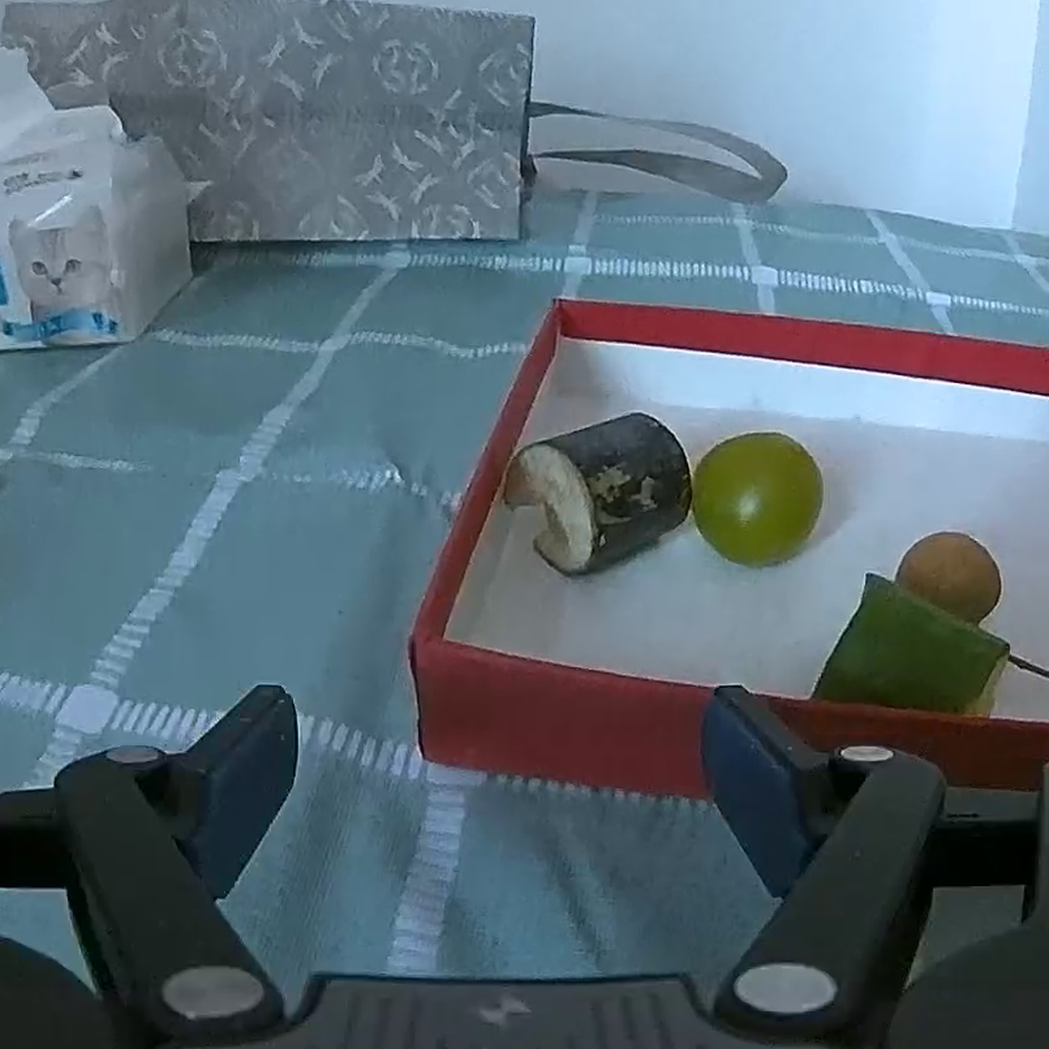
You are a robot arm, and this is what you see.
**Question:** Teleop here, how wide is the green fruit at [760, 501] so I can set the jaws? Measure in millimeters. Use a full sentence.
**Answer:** The green fruit at [760, 501] measures 35mm across.

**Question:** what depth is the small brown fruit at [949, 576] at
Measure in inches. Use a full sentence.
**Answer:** Measured from the camera, the small brown fruit at [949, 576] is 8.6in away.

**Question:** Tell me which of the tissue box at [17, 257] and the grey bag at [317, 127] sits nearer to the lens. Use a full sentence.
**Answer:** Comparing how far the tissue box at [17, 257] and the grey bag at [317, 127] are from the camera, the nearer is the tissue box.

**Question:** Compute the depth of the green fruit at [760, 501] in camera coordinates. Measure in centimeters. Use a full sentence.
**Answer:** The green fruit at [760, 501] sits 23.9cm from the camera.

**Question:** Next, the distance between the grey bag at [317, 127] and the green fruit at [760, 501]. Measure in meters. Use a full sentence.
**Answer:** The direct distance between the grey bag at [317, 127] and the green fruit at [760, 501] works out to 0.337m.

